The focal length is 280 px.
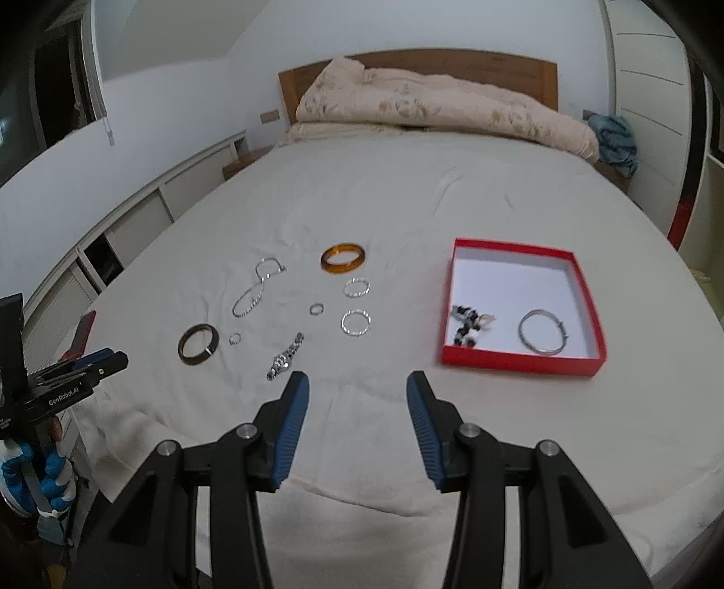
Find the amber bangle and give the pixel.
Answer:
[342,257]

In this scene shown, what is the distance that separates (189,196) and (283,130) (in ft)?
2.835

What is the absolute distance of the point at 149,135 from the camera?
100.5 centimetres

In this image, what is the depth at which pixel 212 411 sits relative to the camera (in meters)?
0.292

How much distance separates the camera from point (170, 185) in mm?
1285

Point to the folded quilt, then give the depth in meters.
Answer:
(435, 106), 1.035 meters

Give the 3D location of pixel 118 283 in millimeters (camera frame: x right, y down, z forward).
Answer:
(-718, -65, 603)

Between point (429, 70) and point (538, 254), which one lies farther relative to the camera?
point (429, 70)

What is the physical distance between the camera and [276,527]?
188 mm

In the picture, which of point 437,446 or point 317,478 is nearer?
point 437,446

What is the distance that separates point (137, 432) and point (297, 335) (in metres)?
0.285

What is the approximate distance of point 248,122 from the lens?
5.667ft

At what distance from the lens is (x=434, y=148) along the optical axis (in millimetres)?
923

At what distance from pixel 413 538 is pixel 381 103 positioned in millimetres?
1534

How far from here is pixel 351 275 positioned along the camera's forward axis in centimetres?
43.0

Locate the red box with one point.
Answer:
(524, 308)

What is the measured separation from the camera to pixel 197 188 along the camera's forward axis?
4.947 feet

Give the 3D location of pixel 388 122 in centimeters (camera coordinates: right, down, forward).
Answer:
(15.5, -92.6, 118.3)

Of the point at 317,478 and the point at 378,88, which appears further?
the point at 378,88

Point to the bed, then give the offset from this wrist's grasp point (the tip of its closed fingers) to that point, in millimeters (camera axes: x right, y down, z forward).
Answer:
(362, 453), offset (3, 106, 112)

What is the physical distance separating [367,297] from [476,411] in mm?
213
